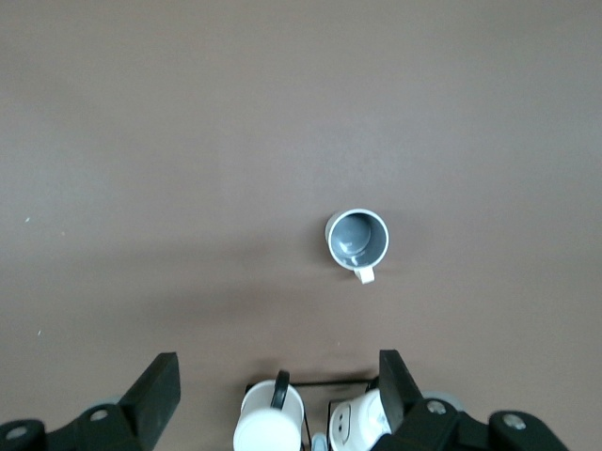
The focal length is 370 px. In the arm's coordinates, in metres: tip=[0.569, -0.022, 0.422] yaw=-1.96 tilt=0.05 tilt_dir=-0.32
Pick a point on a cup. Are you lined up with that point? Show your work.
Cup: at (270, 422)
Going straight down, the gripper lands at: (295, 246)
Error right in the image ≈ -0.033 m
Error up in the image ≈ -0.204 m
Image right, in the arm's axes = (cos(yaw), sin(yaw)) = (cos(-1.96), sin(-1.96)) = (-0.379, -0.925)
Image up, in the arm's axes = (-sin(yaw), cos(yaw)) = (0.925, -0.379)
Move = error right × image right + error up × image up = -0.033 × (-0.379, -0.925) + (-0.204) × (0.925, -0.379) = (-0.176, 0.108) m
Target = tip + move = (0.569, -0.022) + (-0.176, 0.108) = (0.393, 0.086) m
Length of the move = √((-0.176)² + 0.108²) = 0.206 m
Lined up (within 0.02 m)? 0.206 ≥ 0.02, so no
